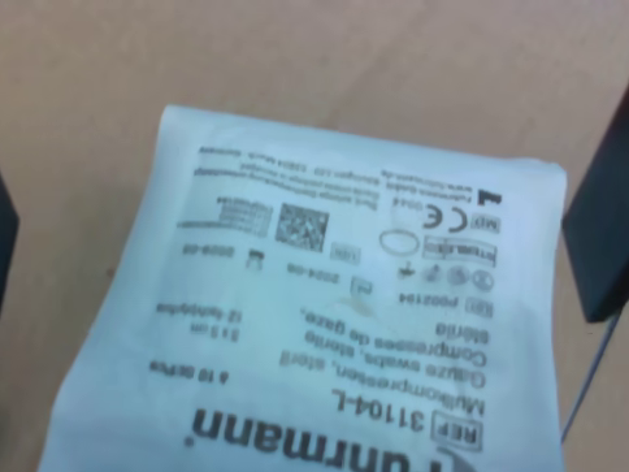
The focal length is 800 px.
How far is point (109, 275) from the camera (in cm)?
15.6
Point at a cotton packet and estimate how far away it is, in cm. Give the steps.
Pixel: (319, 379)
Edge pixels: (89, 333), (557, 403)
Size in pixels = √((557 - 89)² + (403 - 333)²) = 473 px
Physical size ≈ 7.2 cm
Distance from the camera = focal length × physical size / size in pixels = 800 × 7.2 / 473 = 12.2 cm
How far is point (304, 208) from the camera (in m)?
0.14
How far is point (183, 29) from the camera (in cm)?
20.0
